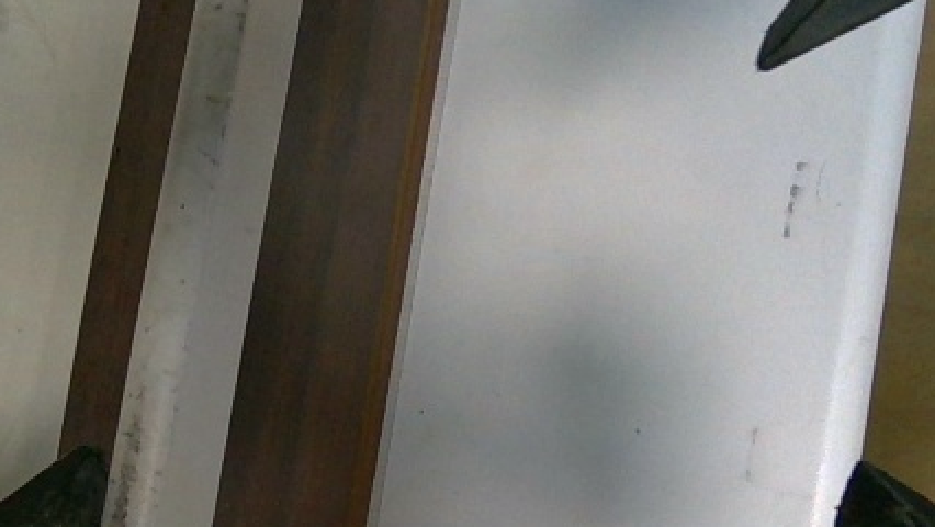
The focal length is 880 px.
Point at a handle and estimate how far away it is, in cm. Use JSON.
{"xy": [211, 225], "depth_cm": 9.3}
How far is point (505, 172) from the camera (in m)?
0.256
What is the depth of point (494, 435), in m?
0.255
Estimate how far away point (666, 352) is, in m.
0.237
